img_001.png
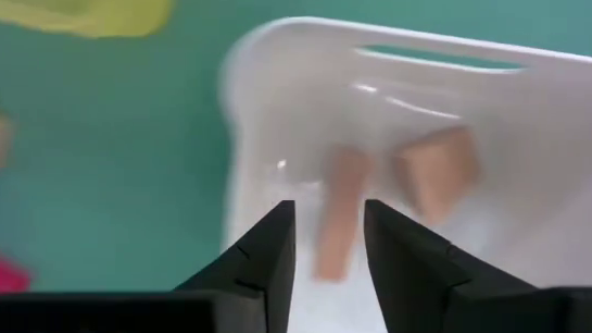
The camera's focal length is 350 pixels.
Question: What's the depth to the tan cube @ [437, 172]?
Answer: 15.5 cm.

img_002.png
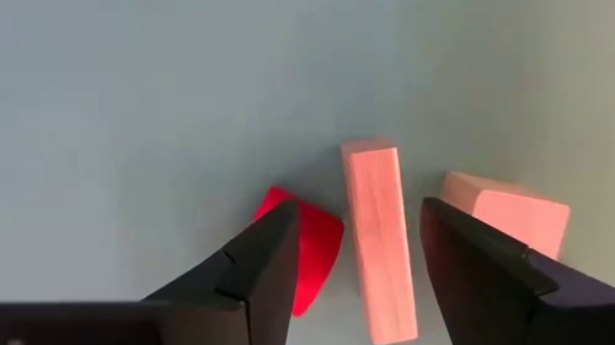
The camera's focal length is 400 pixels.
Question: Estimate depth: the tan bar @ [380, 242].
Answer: 11.3 cm, roughly.

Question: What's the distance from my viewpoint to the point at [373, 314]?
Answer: It's roughly 11.6 cm from the lens.

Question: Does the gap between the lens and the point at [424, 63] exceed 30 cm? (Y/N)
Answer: N

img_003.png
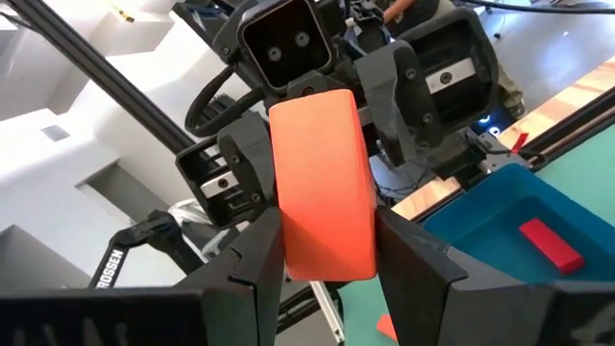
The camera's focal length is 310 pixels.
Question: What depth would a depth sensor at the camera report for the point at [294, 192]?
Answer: The depth is 10.2 cm.

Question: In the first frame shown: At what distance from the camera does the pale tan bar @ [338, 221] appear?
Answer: Close to 16.9 cm.

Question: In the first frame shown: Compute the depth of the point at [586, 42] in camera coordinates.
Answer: The camera is 17.3 cm from the point at [586, 42].

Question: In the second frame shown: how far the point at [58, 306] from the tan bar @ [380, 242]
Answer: About 8.7 cm.

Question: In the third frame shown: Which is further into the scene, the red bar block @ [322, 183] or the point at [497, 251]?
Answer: Looks like the point at [497, 251].

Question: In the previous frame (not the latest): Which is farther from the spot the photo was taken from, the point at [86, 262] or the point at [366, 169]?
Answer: Farther: the point at [86, 262]

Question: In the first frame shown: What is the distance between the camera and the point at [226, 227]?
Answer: Its depth is about 20.4 cm.

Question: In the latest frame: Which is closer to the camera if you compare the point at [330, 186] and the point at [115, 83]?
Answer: The point at [330, 186] sits closer.

